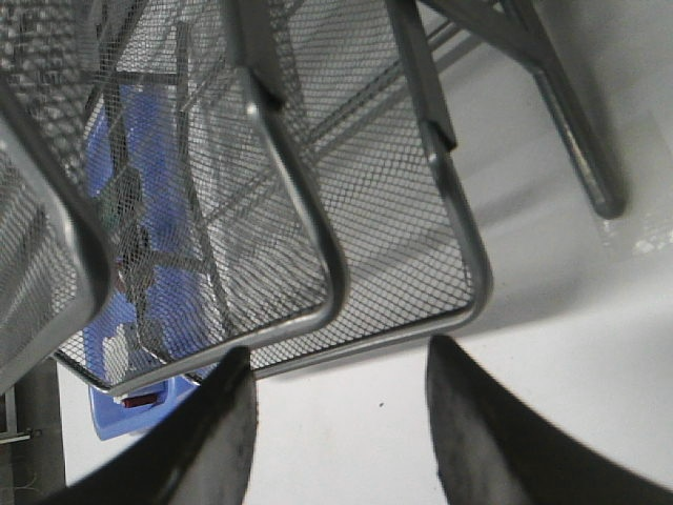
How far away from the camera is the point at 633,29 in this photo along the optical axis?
0.177 meters

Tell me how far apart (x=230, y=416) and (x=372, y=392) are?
7.69 inches

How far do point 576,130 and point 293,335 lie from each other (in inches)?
4.76

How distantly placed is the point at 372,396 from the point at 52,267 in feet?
0.623

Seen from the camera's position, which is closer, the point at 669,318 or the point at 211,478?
the point at 211,478

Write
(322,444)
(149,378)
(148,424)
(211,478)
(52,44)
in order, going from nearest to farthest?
1. (211,478)
2. (52,44)
3. (149,378)
4. (322,444)
5. (148,424)

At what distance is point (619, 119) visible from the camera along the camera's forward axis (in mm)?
180

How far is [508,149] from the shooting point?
0.698 ft

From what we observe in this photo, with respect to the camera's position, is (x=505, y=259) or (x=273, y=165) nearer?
(x=273, y=165)

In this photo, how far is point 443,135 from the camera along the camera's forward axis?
14.8cm

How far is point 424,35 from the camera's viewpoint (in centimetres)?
16.2

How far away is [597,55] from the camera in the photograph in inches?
7.34

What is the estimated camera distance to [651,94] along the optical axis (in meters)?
0.173

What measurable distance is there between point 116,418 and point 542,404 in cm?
44.1

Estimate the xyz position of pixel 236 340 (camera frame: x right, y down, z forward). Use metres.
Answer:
(-0.033, 0.034, 0.174)

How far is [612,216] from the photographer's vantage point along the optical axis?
0.182 metres

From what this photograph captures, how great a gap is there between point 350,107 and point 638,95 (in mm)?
133

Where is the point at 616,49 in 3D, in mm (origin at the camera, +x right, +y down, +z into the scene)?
(98, -66, 181)

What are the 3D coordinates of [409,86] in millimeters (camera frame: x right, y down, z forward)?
(23, -46, 157)

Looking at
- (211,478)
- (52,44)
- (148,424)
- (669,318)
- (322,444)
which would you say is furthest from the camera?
(148,424)

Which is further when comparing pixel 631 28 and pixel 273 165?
pixel 631 28

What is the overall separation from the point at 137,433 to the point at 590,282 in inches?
18.09

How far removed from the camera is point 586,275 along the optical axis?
0.620 feet
